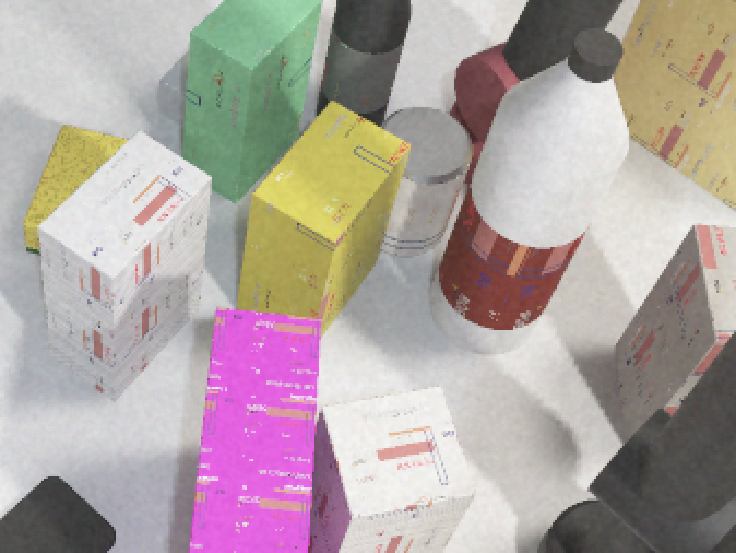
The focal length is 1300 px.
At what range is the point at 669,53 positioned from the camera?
1073mm

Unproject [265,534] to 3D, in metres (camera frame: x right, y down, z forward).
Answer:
(-0.056, 0.139, 0.706)

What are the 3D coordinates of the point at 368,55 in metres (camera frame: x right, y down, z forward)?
(0.000, -0.174, 1.020)

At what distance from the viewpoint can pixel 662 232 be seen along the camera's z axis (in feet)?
3.658

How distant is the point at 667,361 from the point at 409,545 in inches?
10.08

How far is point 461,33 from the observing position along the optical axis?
1.202 metres

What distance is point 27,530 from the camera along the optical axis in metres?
0.886

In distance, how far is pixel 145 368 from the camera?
97.2 centimetres

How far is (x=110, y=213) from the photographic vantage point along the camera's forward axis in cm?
83.1

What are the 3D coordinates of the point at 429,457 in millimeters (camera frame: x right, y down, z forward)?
(34, 102, 744)

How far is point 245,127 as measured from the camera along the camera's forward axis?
3.207 feet

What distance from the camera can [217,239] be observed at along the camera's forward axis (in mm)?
1042

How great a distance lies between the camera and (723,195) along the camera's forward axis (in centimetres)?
113.5
